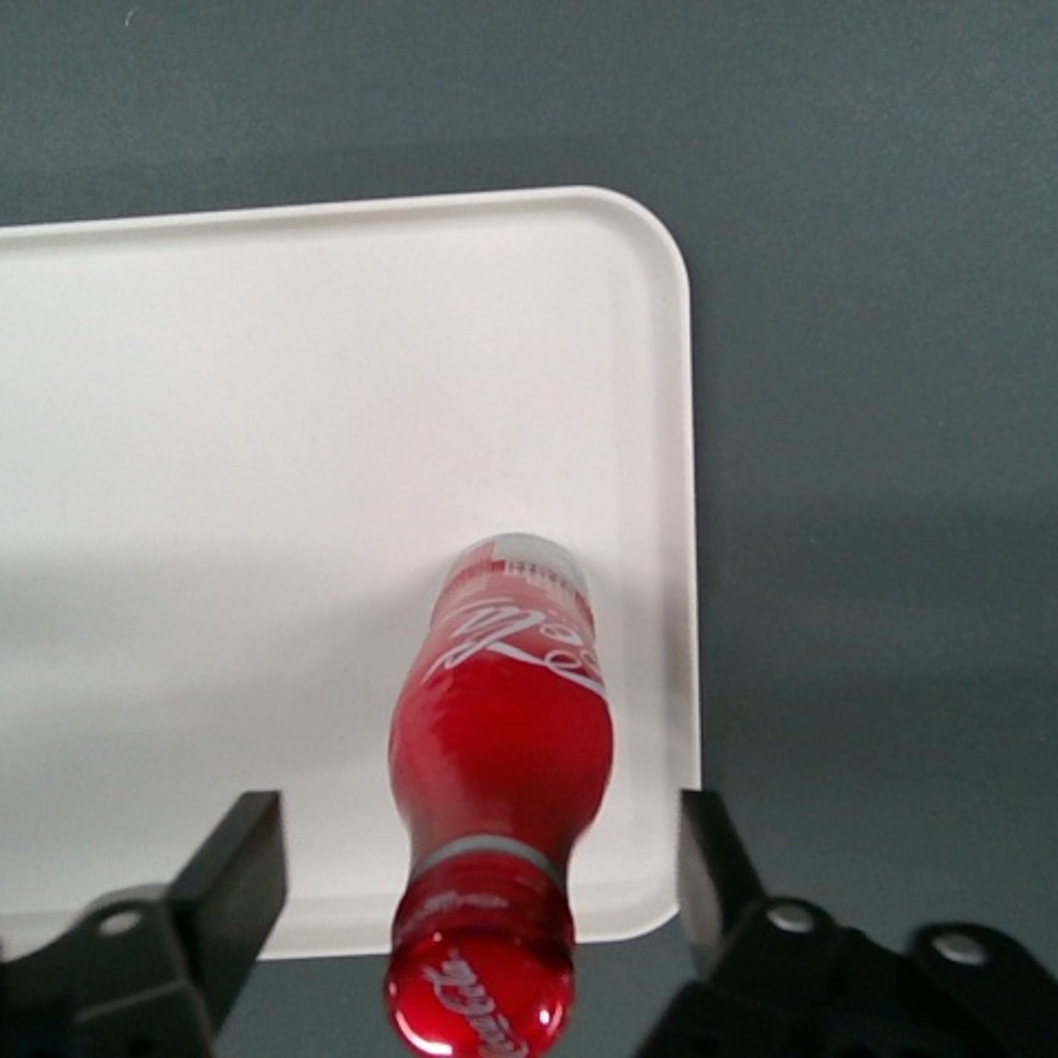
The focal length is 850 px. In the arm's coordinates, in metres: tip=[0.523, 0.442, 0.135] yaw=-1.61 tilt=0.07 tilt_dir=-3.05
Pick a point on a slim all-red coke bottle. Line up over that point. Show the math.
Slim all-red coke bottle: pixel (494, 750)
Where the gripper would land: (470, 821)
Error right in the picture ≈ 0.005 m
Error up in the picture ≈ 0.009 m
Picture right, in the arm's axes = (cos(yaw), sin(yaw)) = (cos(-1.61), sin(-1.61)) = (-0.039, -0.999)
Picture up, in the arm's axes = (-sin(yaw), cos(yaw)) = (0.999, -0.039)
Move = error right · picture right + error up · picture up = 0.005 · (-0.039, -0.999) + 0.009 · (0.999, -0.039) = (0.009, -0.005) m
Goal = tip + move = (0.523, 0.442) + (0.009, -0.005) = (0.532, 0.437) m
Distance to move = √(0.009² + (-0.005)²) = 0.010 m
Lined up already (within 0.02 m)? 0.010 < 0.02, so yes
